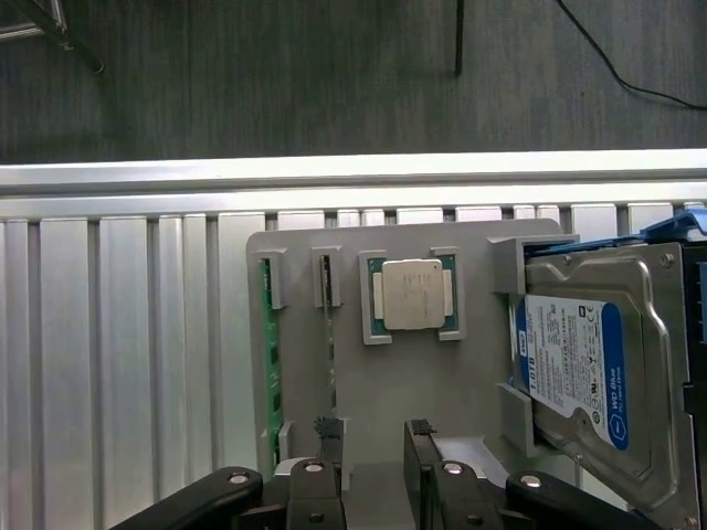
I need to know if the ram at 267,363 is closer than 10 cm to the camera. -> no
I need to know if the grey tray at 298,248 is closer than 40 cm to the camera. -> yes
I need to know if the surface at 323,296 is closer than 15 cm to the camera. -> no
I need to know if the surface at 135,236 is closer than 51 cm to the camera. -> yes
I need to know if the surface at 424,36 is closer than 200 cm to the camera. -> yes
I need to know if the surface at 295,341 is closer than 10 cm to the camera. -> no
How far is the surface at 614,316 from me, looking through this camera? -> 17.1 cm
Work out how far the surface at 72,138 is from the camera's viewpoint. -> 110.8 cm
